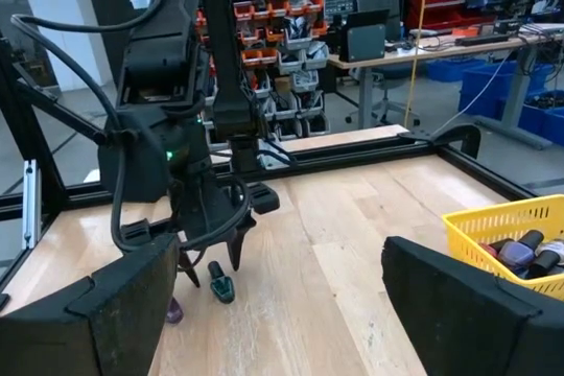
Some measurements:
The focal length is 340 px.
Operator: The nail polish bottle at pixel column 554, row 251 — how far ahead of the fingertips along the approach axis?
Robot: approx. 20.0 cm
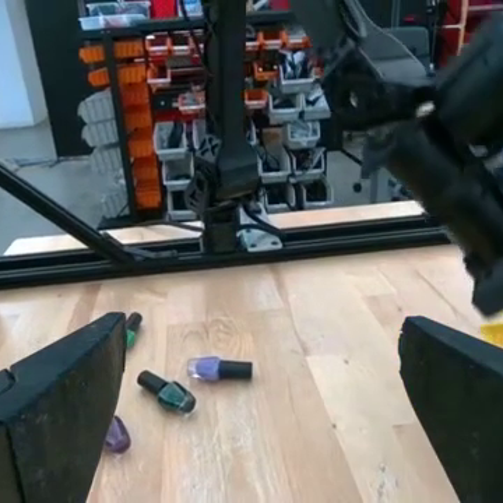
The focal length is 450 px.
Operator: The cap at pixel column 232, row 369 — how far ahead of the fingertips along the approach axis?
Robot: approx. 26.3 cm
